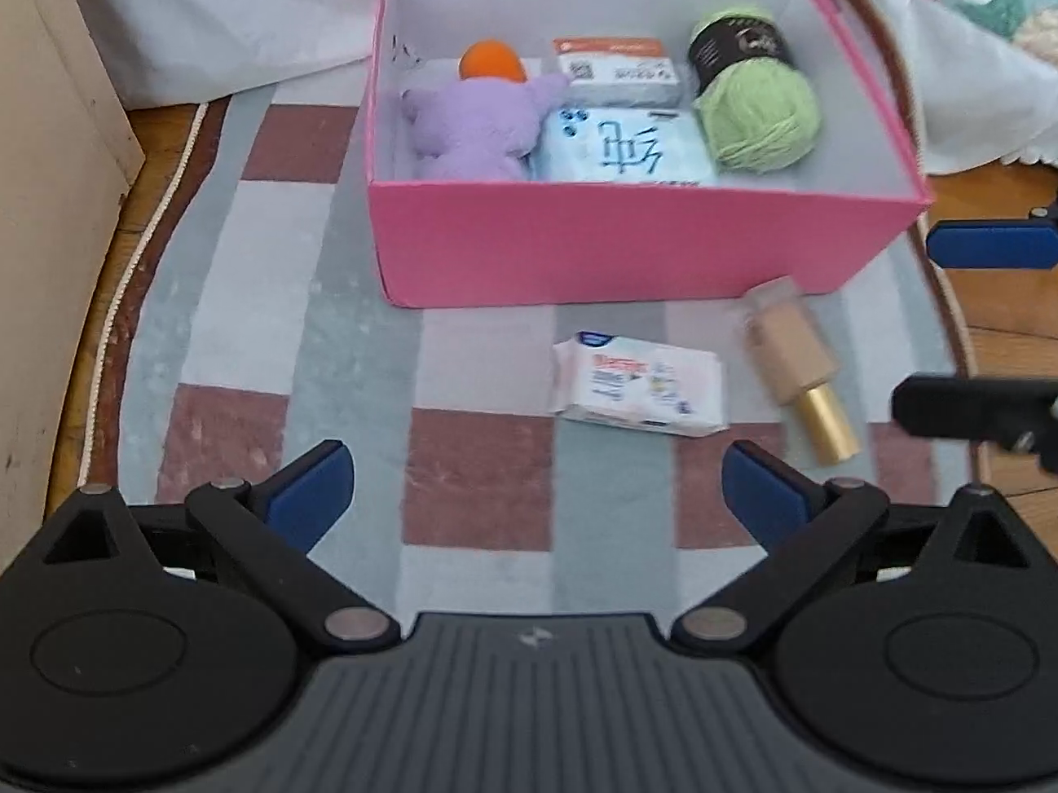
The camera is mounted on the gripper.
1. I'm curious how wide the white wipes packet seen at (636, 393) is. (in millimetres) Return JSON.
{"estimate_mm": 45}
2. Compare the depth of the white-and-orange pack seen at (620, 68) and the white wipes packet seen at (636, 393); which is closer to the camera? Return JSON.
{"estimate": "white wipes packet"}
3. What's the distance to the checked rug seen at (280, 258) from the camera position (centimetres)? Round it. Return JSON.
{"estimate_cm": 32}
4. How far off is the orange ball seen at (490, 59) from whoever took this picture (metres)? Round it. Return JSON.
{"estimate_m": 0.36}
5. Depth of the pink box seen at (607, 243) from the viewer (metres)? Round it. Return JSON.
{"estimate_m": 0.28}
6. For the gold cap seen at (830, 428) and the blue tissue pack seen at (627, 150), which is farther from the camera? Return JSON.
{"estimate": "blue tissue pack"}
